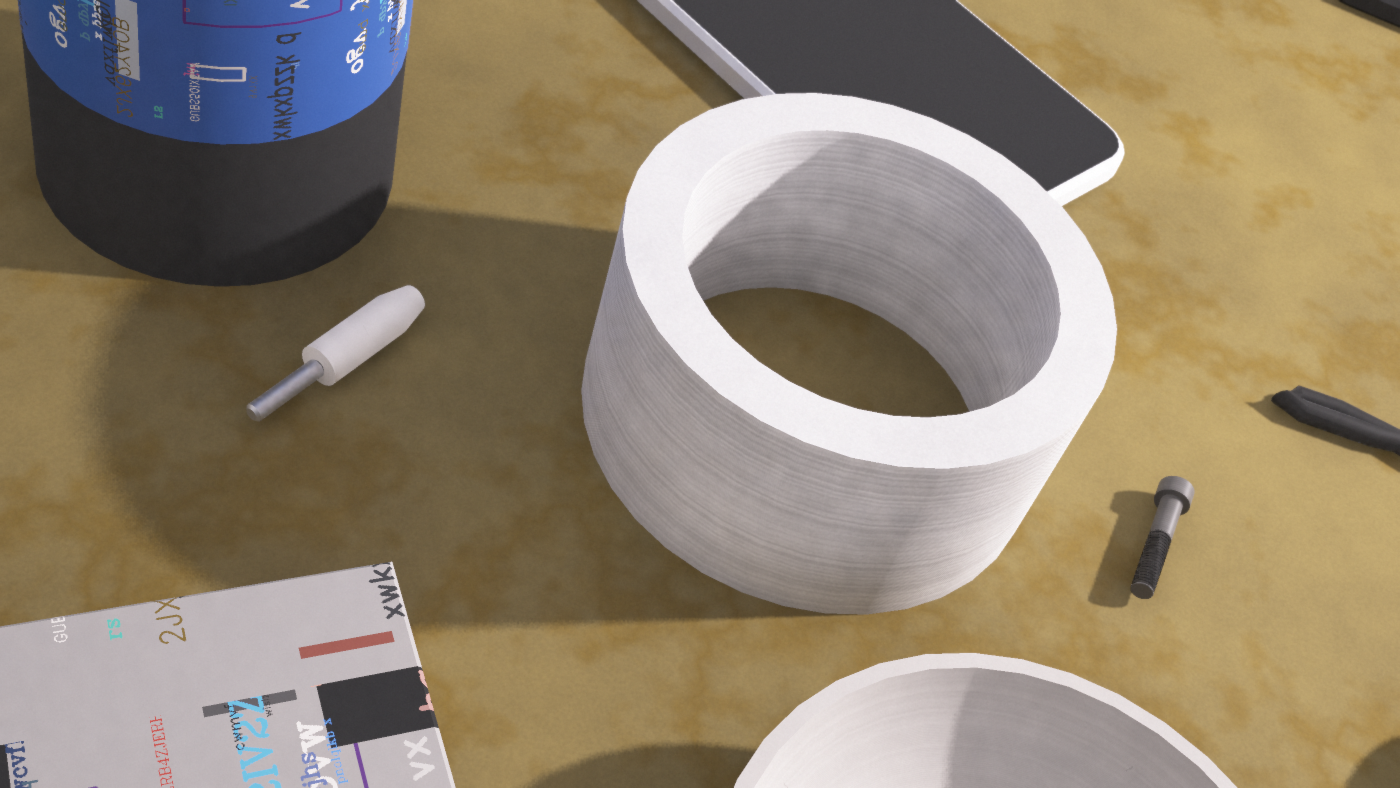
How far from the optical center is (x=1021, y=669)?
1.001 ft

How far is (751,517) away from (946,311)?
0.280ft

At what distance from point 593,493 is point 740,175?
7.2 centimetres

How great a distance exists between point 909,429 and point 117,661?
0.455ft

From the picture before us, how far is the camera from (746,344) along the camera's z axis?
0.377 m

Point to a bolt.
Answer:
[1161, 533]

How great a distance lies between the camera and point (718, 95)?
430mm

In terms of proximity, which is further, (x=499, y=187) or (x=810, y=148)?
(x=499, y=187)

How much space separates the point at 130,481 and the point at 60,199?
69 mm

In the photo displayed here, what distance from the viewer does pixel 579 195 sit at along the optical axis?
0.396 m

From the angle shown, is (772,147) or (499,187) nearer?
(772,147)

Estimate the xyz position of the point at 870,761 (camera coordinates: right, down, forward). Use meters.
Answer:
(0.030, 0.065, 0.302)

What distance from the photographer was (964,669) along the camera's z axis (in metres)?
0.303

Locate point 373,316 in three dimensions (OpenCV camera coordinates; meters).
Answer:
(-0.066, -0.016, 0.347)

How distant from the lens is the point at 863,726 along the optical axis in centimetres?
30.0

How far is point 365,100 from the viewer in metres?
0.339

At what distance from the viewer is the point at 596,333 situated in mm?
344
